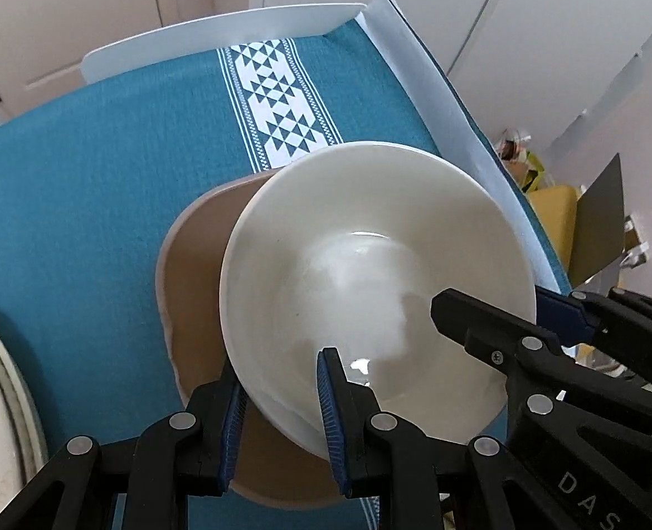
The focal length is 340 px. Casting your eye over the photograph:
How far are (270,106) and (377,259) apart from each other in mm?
165

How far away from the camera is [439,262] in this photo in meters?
0.155

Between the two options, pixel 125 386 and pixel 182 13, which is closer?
pixel 125 386

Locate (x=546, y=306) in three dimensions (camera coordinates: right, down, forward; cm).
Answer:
(12.0, 2.1, 15.6)

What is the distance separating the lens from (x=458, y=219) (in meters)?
0.147

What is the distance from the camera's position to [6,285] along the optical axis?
16.5 centimetres

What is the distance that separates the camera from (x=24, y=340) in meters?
0.158

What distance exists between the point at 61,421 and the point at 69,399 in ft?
0.056

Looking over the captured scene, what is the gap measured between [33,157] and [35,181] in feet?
0.084

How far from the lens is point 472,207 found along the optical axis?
5.58 inches

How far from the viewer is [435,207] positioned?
147mm

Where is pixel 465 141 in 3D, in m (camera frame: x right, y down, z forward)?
(0.116, -0.101, 0.253)

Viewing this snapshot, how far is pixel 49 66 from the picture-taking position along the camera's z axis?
69.1cm

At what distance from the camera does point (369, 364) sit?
14.8 centimetres

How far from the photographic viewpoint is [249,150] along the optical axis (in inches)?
9.10

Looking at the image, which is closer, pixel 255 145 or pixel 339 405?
pixel 339 405

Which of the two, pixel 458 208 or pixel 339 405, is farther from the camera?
pixel 458 208

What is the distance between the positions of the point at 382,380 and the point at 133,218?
18.2 cm

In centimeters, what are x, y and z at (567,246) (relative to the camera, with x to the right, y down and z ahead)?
(52.4, -4.3, 60.3)

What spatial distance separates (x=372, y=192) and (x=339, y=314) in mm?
55

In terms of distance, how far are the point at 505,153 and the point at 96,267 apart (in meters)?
0.888

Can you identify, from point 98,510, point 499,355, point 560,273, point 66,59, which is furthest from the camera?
point 66,59

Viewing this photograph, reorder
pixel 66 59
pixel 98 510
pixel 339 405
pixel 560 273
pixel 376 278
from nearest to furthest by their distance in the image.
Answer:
pixel 98 510 → pixel 339 405 → pixel 376 278 → pixel 560 273 → pixel 66 59
